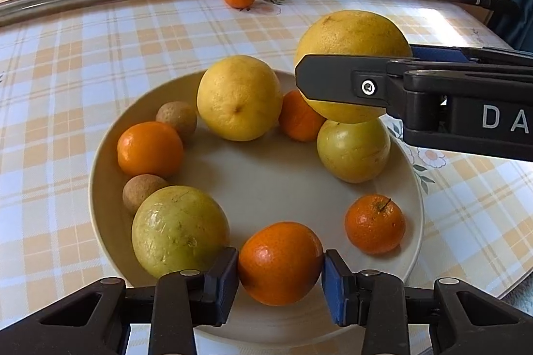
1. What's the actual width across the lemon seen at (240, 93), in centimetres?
5.2
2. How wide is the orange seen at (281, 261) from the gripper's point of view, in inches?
1.3
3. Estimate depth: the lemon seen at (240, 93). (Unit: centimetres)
20.6
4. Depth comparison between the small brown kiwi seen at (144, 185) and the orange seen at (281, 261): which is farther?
small brown kiwi
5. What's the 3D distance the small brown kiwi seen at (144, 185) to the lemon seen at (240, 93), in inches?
3.0
